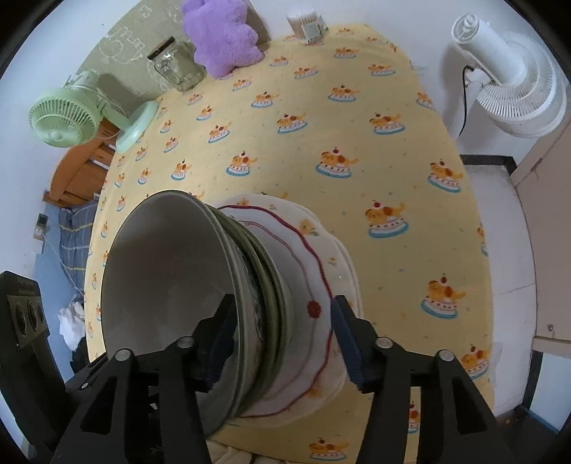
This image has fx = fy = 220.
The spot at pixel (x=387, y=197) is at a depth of 18.5 centimeters.
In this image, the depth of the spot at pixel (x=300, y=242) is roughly 15.1 centimeters.
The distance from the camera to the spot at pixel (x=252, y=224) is 17.0 centimeters.
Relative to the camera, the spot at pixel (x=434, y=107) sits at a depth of 18.4 centimeters.
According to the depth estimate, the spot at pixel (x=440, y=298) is 14.9 centimeters from the camera.
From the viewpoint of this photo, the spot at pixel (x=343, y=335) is 9.1 centimeters away.
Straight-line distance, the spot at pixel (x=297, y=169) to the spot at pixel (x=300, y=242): 10.8 centimeters.
